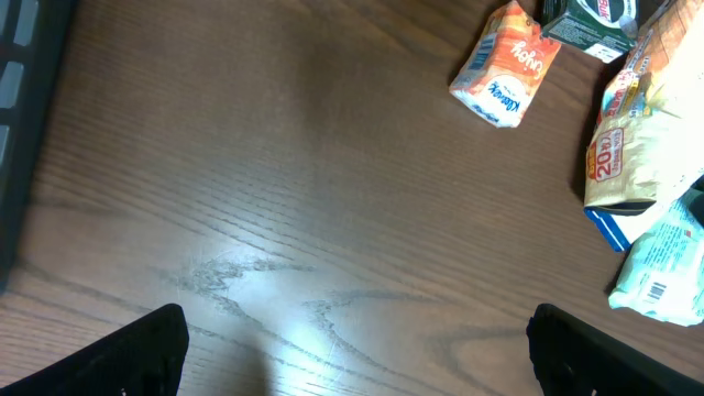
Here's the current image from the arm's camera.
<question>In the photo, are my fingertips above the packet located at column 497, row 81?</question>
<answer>No.</answer>
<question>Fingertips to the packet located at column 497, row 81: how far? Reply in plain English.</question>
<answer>Straight-line range from the fingertips to the packet located at column 497, row 81: 0.212 meters.</answer>
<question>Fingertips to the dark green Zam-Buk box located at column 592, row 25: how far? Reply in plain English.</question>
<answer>Straight-line range from the fingertips to the dark green Zam-Buk box located at column 592, row 25: 0.262 meters.</answer>
